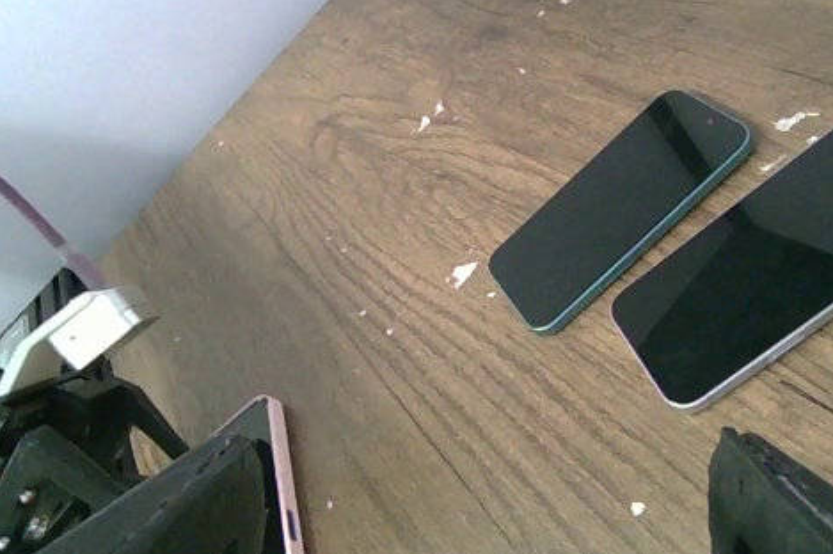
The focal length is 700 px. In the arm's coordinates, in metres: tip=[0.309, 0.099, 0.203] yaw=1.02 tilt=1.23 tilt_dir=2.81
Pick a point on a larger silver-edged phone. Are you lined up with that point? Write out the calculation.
Larger silver-edged phone: at (800, 258)
Going straight down, the gripper lands: below the image
Error right in the image ≈ 0.043 m
Error up in the image ≈ 0.145 m
Image right, in the arm's axes = (cos(yaw), sin(yaw)) = (cos(1.02), sin(1.02)) = (0.523, 0.852)
Image up, in the arm's axes = (-sin(yaw), cos(yaw)) = (-0.852, 0.523)
Move = error right × image right + error up × image up = 0.043 × (0.523, 0.852) + 0.145 × (-0.852, 0.523) = (-0.101, 0.112) m
Goal = tip + move = (0.309, 0.099) + (-0.101, 0.112) = (0.208, 0.211) m
Distance to move = √((-0.101)² + 0.112²) = 0.151 m
Lined up (within 0.02 m)? 0.151 ≥ 0.02, so no
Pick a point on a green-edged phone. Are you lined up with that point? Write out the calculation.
Green-edged phone: at (622, 208)
Going straight down, the gripper lands: below the image
Error right in the image ≈ -0.028 m
Error up in the image ≈ 0.209 m
Image right, in the arm's axes = (cos(yaw), sin(yaw)) = (cos(1.02), sin(1.02)) = (0.523, 0.852)
Image up, in the arm's axes = (-sin(yaw), cos(yaw)) = (-0.852, 0.523)
Move = error right × image right + error up × image up = -0.028 × (0.523, 0.852) + 0.209 × (-0.852, 0.523) = (-0.193, 0.085) m
Goal = tip + move = (0.309, 0.099) + (-0.193, 0.085) = (0.116, 0.184) m
Distance to move = √((-0.193)² + 0.085²) = 0.211 m
Lined up (within 0.02 m)? 0.211 ≥ 0.02, so no
